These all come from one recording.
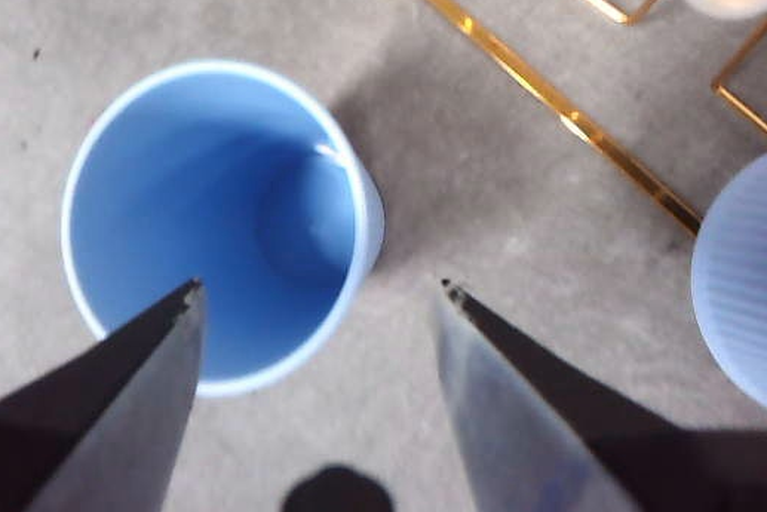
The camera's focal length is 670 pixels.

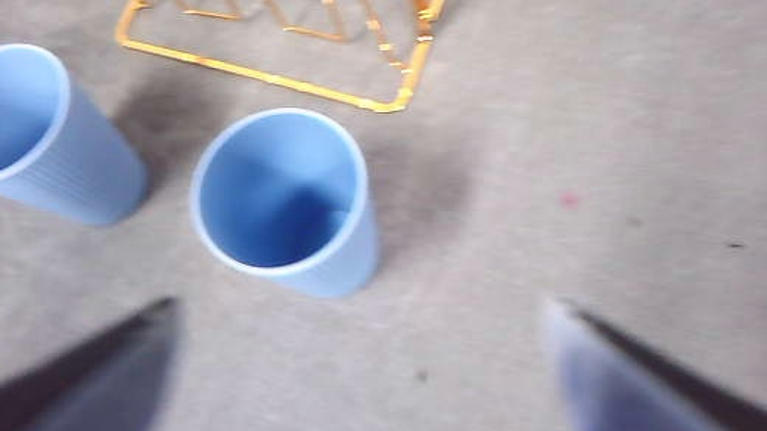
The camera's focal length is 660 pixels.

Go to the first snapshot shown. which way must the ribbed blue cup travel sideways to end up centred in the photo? Left.
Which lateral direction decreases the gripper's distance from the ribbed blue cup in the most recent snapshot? Left.
